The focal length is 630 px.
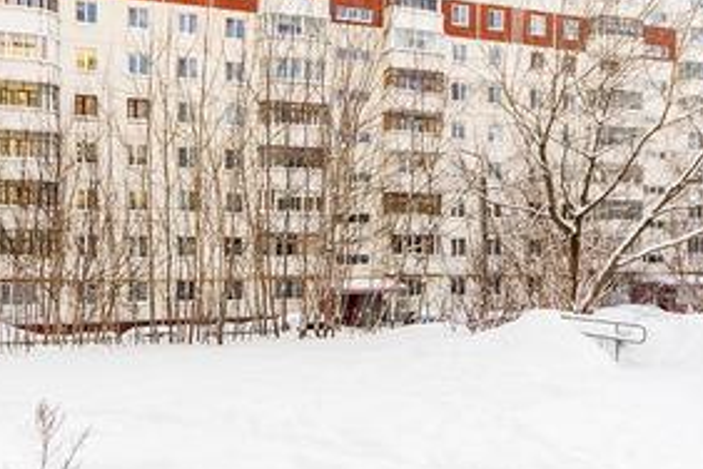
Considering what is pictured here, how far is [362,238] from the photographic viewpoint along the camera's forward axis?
15.8 m

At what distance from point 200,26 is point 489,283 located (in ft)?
69.3

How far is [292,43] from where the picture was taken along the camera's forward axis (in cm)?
1586

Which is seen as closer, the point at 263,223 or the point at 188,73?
the point at 263,223

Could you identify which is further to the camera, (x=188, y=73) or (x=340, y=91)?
(x=188, y=73)

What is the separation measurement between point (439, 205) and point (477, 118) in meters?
17.0

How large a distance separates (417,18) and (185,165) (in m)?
14.7

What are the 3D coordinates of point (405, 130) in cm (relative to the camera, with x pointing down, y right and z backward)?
(-435, 209, -2643)

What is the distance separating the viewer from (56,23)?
92.0ft

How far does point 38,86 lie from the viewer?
27.6 metres

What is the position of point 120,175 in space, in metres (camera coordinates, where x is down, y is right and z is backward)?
(-2.61, -10.26, -26.99)

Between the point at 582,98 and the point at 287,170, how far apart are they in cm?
630

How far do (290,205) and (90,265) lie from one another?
16.2ft

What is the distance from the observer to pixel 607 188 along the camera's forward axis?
12303mm

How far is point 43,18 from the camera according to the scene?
27451mm

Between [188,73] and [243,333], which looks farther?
[188,73]

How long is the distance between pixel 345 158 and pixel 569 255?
5.34 meters

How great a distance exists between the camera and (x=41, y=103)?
27771 mm

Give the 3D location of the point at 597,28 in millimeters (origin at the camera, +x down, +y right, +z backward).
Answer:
(-4339, 5066, -13602)

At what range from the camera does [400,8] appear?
33067 millimetres

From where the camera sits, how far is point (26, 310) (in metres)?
12.7
